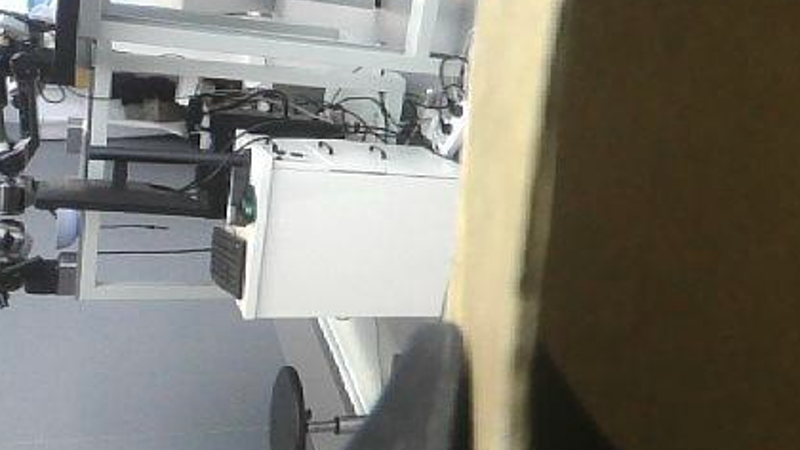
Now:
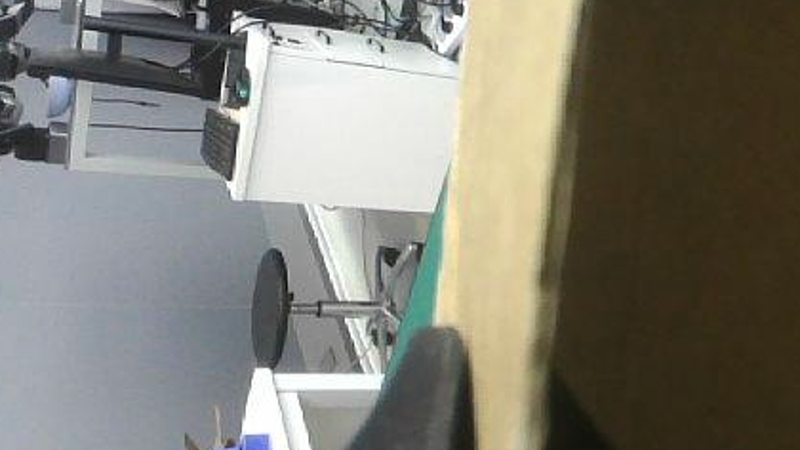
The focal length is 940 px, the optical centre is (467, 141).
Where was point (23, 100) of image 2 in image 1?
[32, 233]
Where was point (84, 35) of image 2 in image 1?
[90, 164]
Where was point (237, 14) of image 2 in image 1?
[240, 132]
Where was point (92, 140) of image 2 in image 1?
[101, 268]
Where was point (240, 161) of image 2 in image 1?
[250, 278]
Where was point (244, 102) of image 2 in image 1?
[251, 218]
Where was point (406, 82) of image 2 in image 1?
[411, 187]
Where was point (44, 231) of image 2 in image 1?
[55, 364]
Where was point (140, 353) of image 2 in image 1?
out of view
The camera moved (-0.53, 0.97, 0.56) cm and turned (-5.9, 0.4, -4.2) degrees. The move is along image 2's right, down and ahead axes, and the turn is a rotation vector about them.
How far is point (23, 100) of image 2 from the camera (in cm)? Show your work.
In image 1: (32, 233)
Lens distortion: small
Corrected for the turn = (32, 233) rotated by (5.9, -0.4, 4.2) degrees = (23, 104)
Parallax in y = 104 - 100 = 4 px, too small to triangulate
Depth ≈ 331.4 cm
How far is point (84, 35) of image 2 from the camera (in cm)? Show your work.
In image 1: (90, 164)
Lens distortion: small
Corrected for the turn = (90, 164) rotated by (5.9, -0.4, 4.2) degrees = (84, 39)
Parallax in y = 39 - 35 = 4 px, too small to triangulate
Depth ≈ 270.5 cm
